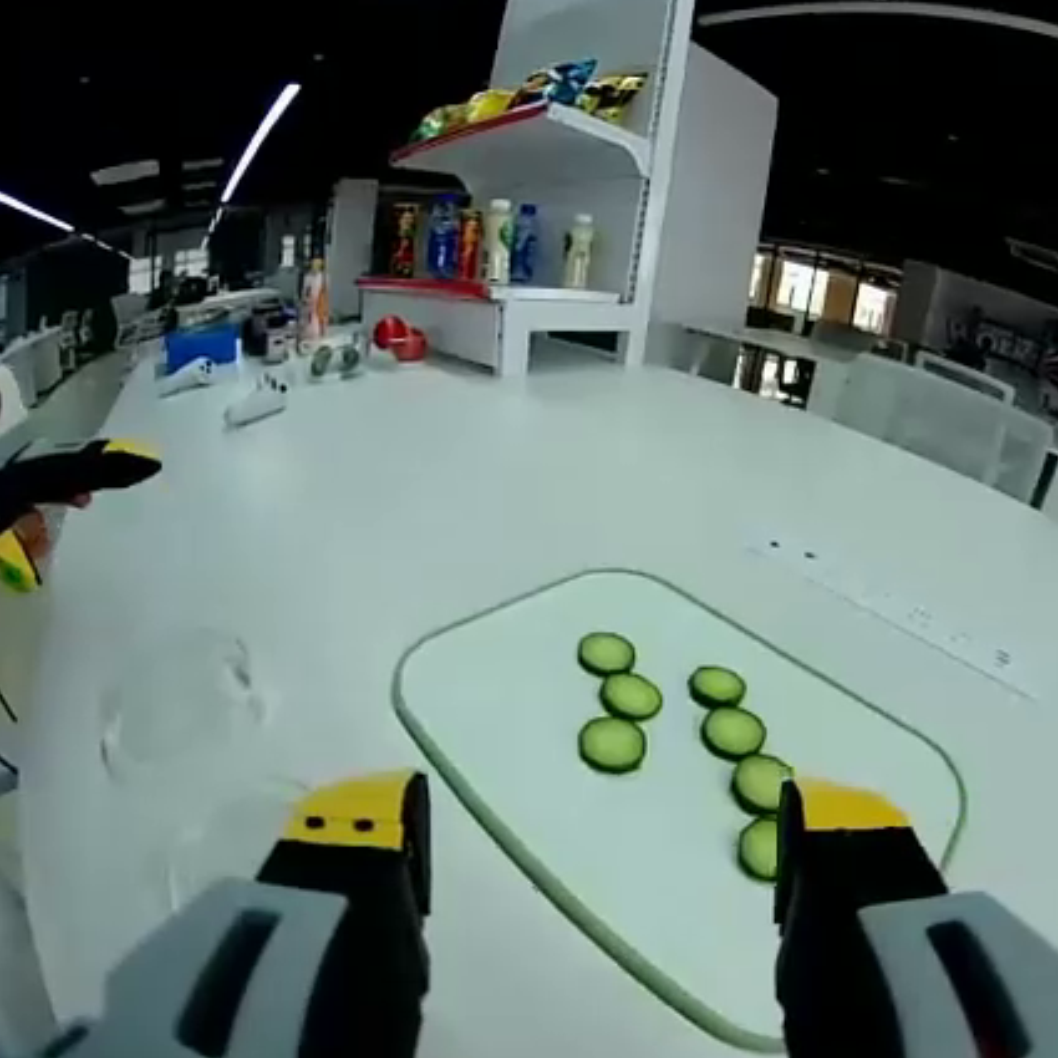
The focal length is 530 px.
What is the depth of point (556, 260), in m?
1.141
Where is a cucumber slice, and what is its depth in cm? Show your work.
Pixel: (613, 745)
Edges: (578, 745), (646, 745)
Span in the image = 646 - 578 = 68 px
Real span ≈ 3.2 cm
Depth = focal length × real span / span in the image = 530 × 3.2 / 68 = 24.9 cm
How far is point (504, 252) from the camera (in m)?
0.901
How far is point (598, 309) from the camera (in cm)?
102.3
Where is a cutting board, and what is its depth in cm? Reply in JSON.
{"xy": [636, 852], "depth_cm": 18.8}
